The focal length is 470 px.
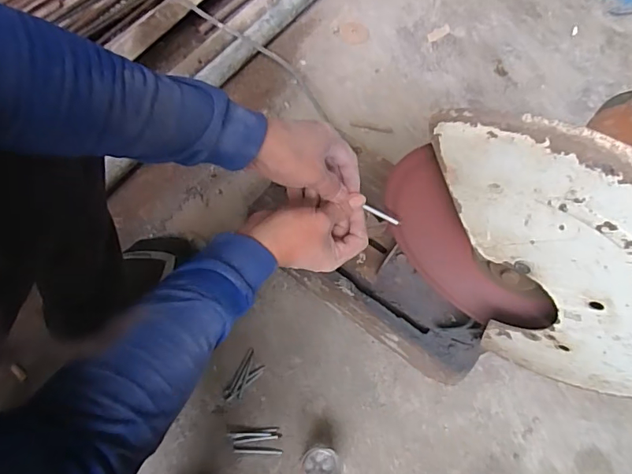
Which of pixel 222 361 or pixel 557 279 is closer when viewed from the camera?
pixel 557 279

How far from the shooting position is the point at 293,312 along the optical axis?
2.668 ft

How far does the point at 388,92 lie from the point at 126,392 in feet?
2.828

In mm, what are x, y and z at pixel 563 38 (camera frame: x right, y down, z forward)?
(599, -481, 1143)

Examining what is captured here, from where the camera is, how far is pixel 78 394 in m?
0.336

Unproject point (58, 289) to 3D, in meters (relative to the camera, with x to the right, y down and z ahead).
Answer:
(-0.347, 0.071, 0.628)

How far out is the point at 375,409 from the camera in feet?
2.444

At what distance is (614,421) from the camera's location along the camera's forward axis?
2.514 feet

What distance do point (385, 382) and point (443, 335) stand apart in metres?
0.124

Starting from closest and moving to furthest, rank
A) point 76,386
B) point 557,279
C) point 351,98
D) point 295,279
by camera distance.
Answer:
point 76,386
point 557,279
point 295,279
point 351,98

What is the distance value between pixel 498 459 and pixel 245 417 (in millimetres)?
397

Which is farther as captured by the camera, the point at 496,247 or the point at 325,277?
the point at 325,277

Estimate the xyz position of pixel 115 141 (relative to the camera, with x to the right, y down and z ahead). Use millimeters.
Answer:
(-158, -75, 368)

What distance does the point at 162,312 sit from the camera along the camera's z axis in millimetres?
388

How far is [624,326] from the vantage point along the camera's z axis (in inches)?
15.29

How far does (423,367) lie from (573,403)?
0.255m

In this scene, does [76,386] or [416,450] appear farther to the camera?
[416,450]

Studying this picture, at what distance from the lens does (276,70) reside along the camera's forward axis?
1.023 metres

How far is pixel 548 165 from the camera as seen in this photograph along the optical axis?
1.069 feet

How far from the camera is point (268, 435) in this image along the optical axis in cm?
72.0

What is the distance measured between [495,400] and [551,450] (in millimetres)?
107

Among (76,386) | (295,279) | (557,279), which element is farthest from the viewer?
(295,279)

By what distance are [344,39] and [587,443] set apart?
0.931 metres
